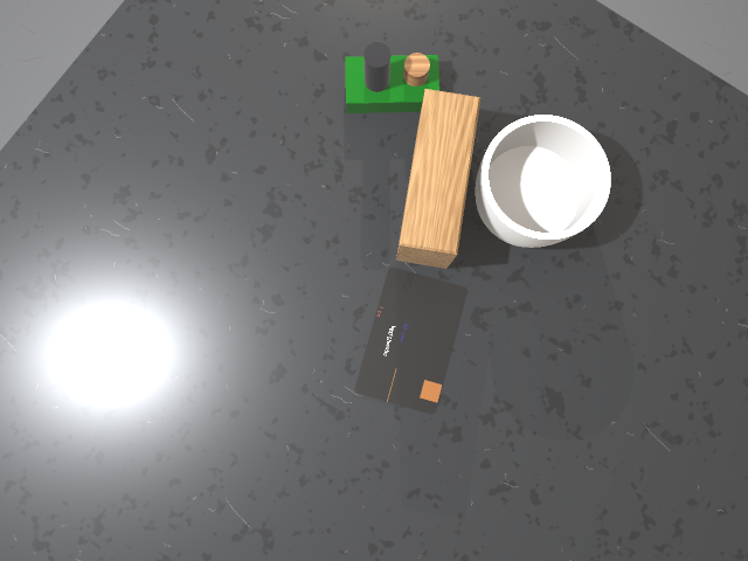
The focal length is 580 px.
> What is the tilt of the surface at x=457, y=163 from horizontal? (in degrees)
0
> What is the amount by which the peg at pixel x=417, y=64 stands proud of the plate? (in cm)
1.3
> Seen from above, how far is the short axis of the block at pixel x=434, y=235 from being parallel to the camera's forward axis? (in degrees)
81
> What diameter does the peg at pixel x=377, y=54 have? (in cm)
1.7
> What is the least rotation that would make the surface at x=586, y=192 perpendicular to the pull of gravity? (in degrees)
84
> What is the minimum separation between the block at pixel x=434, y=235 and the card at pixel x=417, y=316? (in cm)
0.5
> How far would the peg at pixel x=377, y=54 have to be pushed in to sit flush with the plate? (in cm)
3.3
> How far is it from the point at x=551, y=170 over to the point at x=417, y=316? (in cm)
13.2
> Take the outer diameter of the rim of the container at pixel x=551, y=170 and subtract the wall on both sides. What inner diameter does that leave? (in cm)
7.0
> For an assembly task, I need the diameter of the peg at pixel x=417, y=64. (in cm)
1.7
